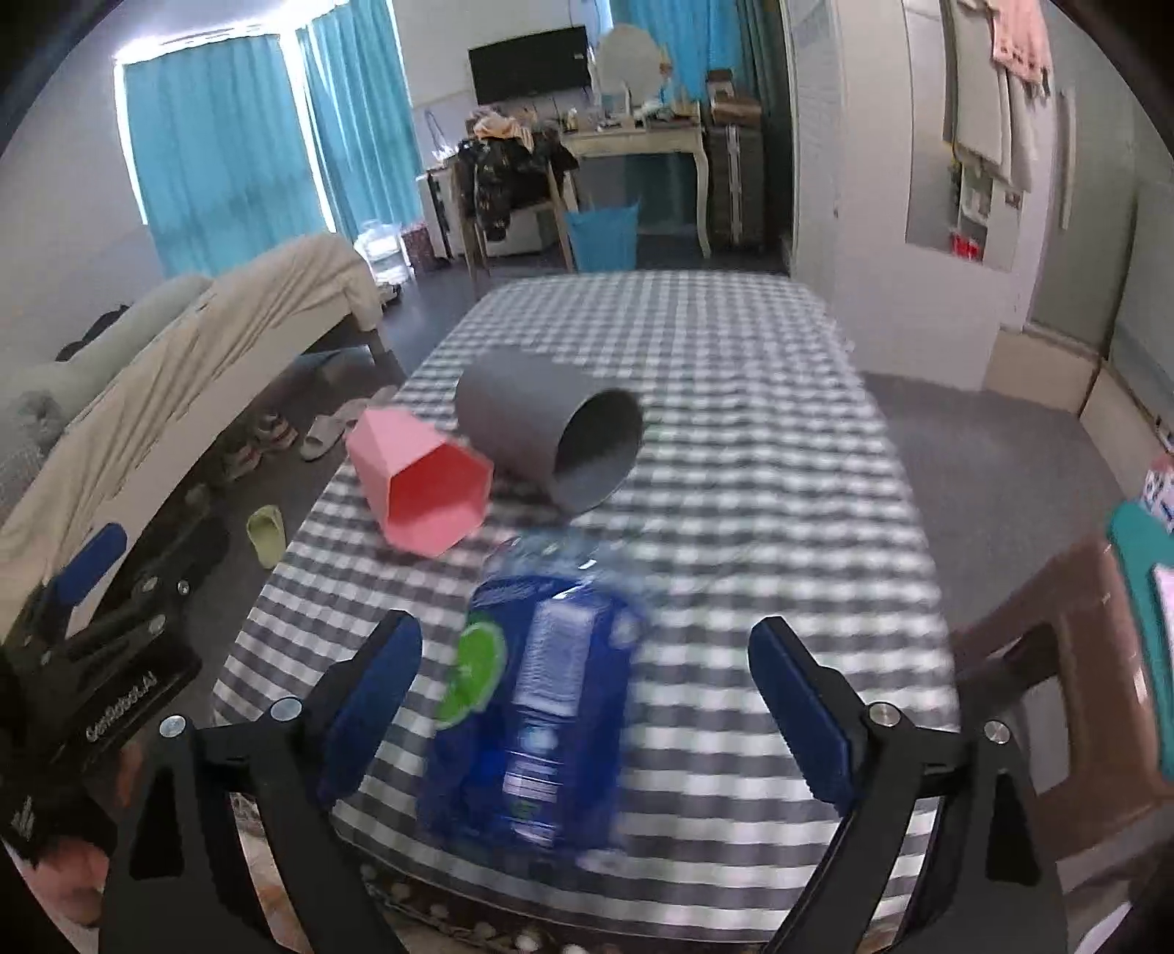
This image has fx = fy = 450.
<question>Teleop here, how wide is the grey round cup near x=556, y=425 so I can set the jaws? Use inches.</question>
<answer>2.5</answer>
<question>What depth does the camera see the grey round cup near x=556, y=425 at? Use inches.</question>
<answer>8.3</answer>
